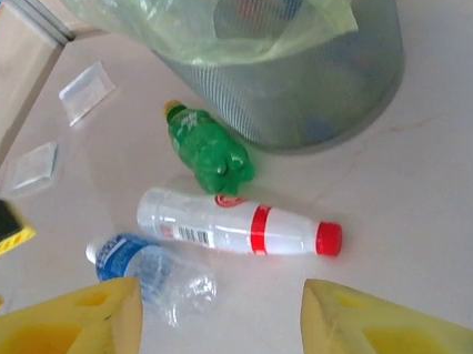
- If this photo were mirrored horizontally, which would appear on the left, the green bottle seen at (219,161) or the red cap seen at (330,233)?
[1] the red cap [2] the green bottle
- 1
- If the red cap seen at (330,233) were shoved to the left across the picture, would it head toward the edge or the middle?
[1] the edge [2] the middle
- 2
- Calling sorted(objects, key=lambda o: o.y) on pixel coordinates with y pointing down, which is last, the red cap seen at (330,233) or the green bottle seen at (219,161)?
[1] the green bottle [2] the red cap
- 2
